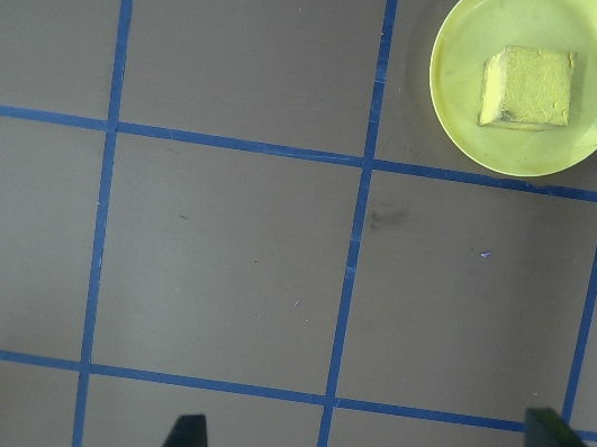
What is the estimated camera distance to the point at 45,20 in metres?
0.490

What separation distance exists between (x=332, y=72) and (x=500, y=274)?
0.827ft

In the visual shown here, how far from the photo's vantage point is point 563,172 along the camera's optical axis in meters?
0.484

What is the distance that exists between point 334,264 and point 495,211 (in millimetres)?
162

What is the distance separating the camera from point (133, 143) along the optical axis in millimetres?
497

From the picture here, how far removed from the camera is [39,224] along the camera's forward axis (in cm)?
50.8

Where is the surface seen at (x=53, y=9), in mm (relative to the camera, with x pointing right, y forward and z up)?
(-224, 489, 196)

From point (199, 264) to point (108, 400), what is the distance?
0.166m

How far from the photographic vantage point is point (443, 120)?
466mm

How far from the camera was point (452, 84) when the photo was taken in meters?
0.478

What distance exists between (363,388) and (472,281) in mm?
150

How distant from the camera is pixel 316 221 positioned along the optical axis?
0.497m

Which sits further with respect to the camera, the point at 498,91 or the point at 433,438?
the point at 433,438

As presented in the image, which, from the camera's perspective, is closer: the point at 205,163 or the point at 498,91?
the point at 498,91

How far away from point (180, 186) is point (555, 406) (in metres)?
0.428

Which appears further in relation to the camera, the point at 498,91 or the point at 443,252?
the point at 443,252

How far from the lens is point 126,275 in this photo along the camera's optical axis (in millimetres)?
509

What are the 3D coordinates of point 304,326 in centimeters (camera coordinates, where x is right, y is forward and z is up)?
(0.6, 50.7, -10.1)

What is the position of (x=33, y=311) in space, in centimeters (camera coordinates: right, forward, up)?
(-25.7, 51.6, -8.6)

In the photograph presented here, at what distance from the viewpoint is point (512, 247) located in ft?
1.615

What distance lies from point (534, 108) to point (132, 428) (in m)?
0.479
